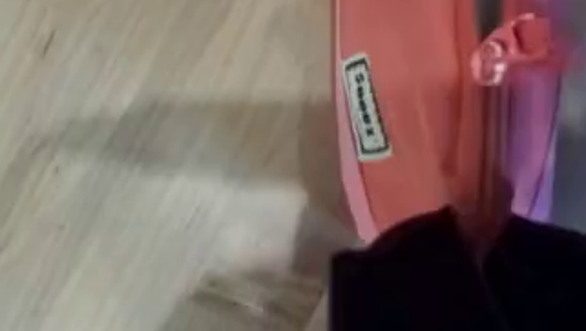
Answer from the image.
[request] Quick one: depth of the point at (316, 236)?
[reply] 27 cm.
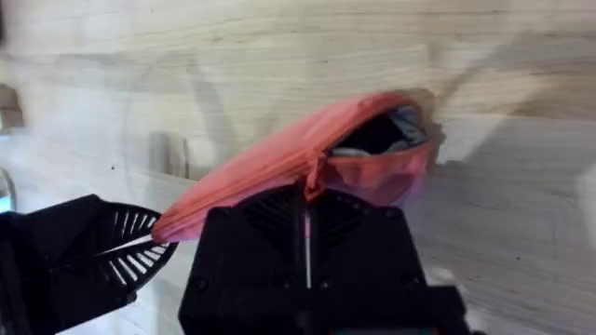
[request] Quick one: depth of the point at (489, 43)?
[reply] 21 cm.
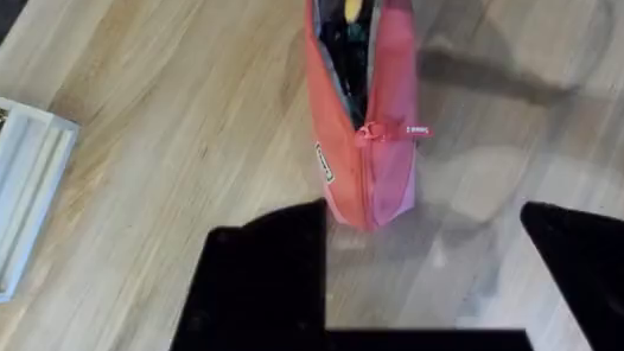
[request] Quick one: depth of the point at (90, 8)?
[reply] 47 cm.
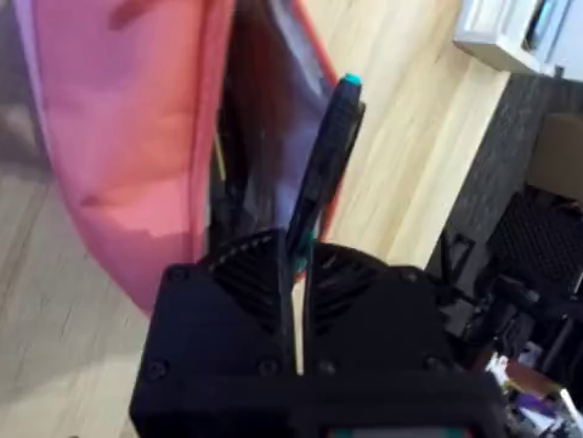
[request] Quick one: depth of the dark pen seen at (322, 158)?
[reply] 18 cm.
